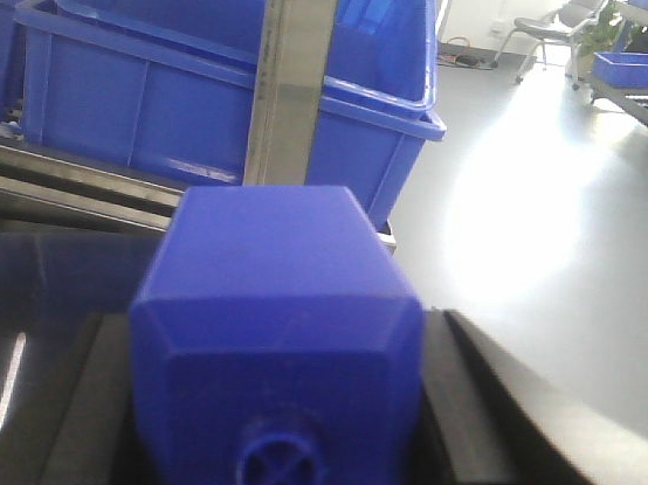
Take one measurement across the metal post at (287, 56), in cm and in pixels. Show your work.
Physical span ≈ 6.1 cm
Opposite edges: (260, 53), (325, 61)
Span in pixels = √((325 - 260)² + (61 - 53)²) = 65 px
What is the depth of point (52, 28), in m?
0.590
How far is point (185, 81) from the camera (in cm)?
62.1
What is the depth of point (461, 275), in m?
2.121
